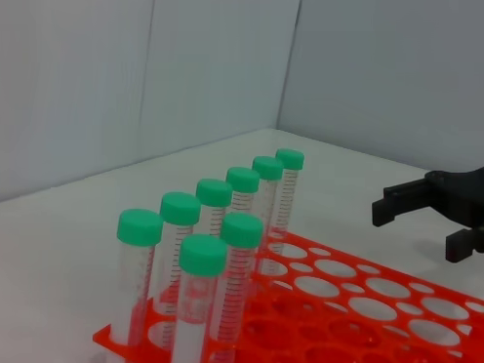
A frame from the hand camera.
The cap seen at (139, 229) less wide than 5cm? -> yep
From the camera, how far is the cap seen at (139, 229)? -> 27.7cm
